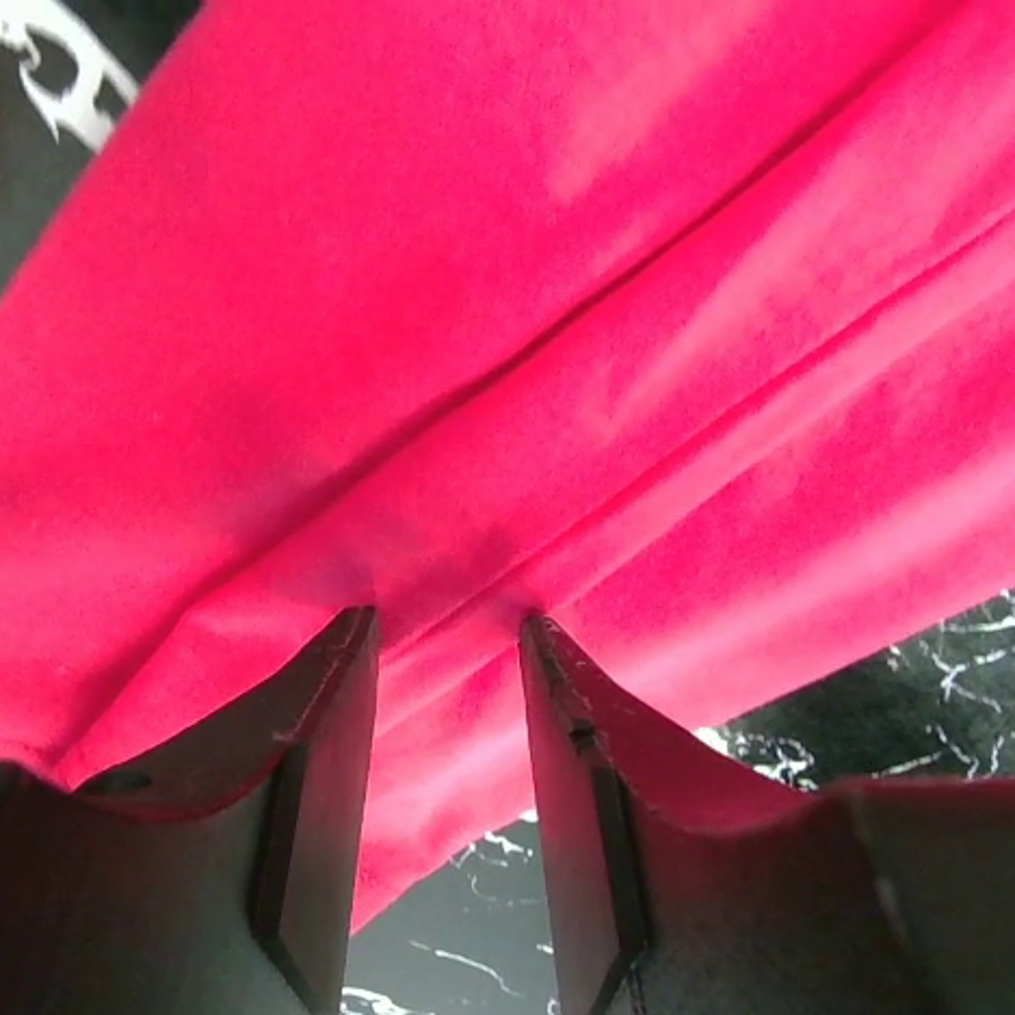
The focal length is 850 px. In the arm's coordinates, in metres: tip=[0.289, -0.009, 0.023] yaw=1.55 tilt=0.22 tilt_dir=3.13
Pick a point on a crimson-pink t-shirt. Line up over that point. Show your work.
Crimson-pink t-shirt: pixel (630, 325)
Going straight down, the gripper lands at: (449, 626)
Offset right in the picture ~ 0.025 m
Offset up in the picture ~ 0.056 m
Picture right, in the arm's axes = (cos(yaw), sin(yaw)) = (cos(1.55), sin(1.55)) = (0.021, 1.000)
Picture up, in the arm's axes = (-sin(yaw), cos(yaw)) = (-1.000, 0.021)
Move = offset right * picture right + offset up * picture up = 0.025 * (0.021, 1.000) + 0.056 * (-1.000, 0.021) = (-0.055, 0.026) m
Goal = tip + move = (0.289, -0.009) + (-0.055, 0.026) = (0.234, 0.017) m
Length of the move = sqrt((-0.055)**2 + 0.026**2) = 0.061 m
Lined up before the move (within 0.02 m)? 0.061 >= 0.02, so no
